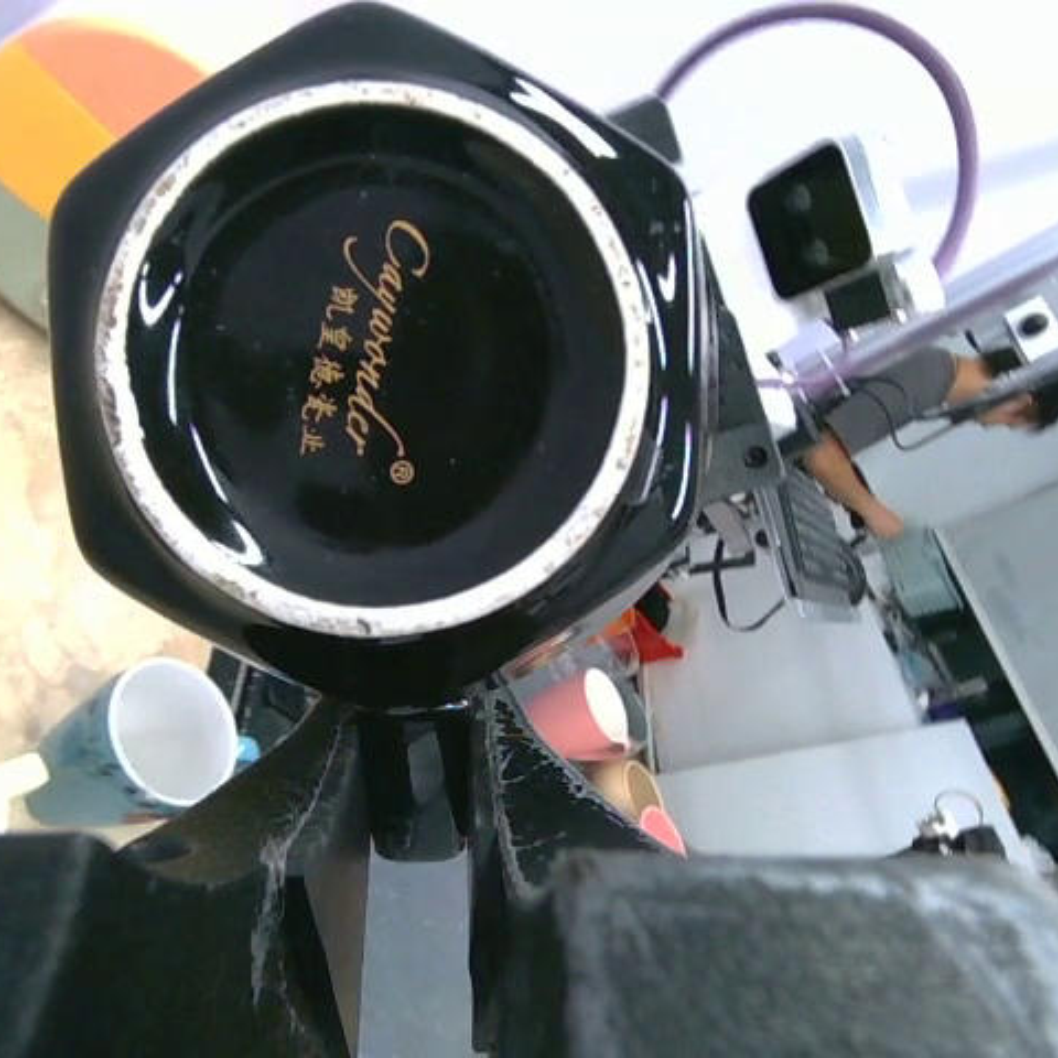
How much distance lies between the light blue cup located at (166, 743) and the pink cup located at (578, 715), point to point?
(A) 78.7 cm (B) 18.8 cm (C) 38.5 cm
C

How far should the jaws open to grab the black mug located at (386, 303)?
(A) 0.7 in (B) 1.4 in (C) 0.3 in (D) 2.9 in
D

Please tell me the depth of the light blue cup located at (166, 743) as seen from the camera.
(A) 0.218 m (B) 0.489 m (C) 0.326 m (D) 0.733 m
B

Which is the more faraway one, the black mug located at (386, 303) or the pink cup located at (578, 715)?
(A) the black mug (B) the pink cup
B

